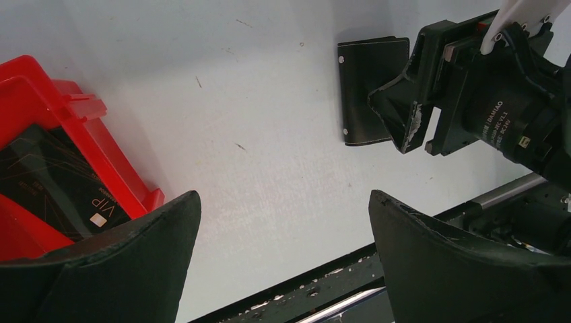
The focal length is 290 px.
Between the surface at (501, 291) and the surface at (547, 238), the greater distance from the camera belongs to the surface at (547, 238).
Of the surface at (178, 121) and the surface at (417, 59), the shallower in depth is the surface at (417, 59).
The 3D distance between the surface at (501, 291) and the surface at (546, 87) comes to 161 mm.
Relative to the camera, the surface at (248, 94) sits at a depth of 277 mm.
